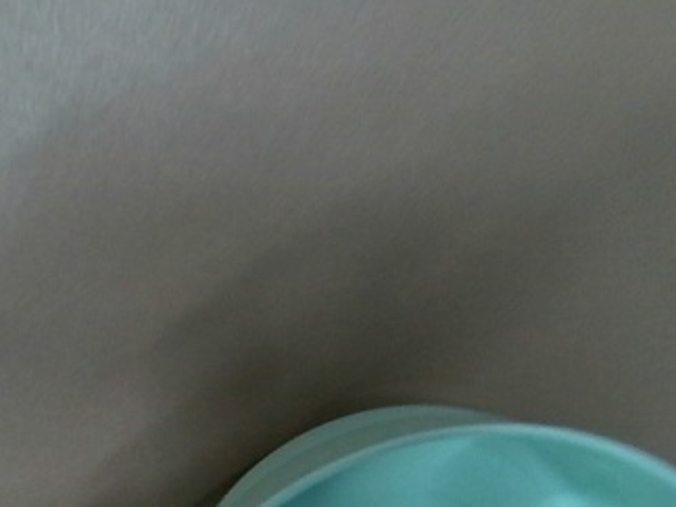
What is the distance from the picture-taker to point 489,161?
0.561 ft

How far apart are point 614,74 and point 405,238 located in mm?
53

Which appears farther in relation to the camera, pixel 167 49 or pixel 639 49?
pixel 639 49

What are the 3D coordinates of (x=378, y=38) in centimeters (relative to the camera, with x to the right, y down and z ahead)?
(0.7, -4.2, 16.3)

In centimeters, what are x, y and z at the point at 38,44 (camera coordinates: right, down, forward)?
(-5.6, -3.9, 14.8)

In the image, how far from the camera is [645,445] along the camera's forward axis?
18.8 cm

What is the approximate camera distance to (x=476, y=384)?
177 mm

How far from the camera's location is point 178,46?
0.506 ft

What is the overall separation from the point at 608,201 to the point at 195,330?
3.54 inches

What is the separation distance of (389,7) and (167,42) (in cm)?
4.3

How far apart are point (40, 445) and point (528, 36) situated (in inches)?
5.06

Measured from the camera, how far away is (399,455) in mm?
174

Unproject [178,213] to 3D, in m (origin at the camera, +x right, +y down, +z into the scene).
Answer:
(-0.032, -0.008, 0.159)

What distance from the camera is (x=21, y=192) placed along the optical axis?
0.496ft

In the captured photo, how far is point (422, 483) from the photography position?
6.97 inches

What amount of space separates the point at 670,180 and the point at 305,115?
0.078 m

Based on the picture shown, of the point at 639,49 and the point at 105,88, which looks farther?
the point at 639,49

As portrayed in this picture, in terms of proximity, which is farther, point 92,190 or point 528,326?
point 528,326

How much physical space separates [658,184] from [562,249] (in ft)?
0.079

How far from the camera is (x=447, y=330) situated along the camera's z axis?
17.4cm

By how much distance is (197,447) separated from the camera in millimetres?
166
